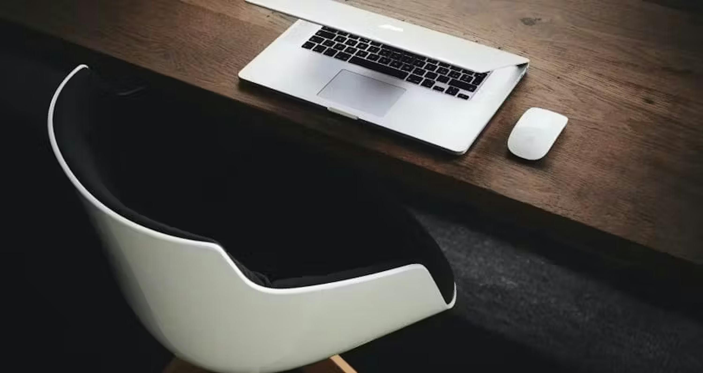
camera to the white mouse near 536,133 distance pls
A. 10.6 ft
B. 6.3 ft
B. 6.3 ft
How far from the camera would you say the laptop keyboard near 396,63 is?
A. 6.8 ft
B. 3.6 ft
A. 6.8 ft
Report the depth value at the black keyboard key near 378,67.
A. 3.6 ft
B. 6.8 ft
B. 6.8 ft
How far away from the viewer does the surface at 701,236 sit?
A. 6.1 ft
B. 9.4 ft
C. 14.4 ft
A. 6.1 ft
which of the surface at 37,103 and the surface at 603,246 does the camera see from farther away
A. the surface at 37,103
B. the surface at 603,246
A. the surface at 37,103
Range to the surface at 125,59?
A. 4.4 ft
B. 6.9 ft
B. 6.9 ft
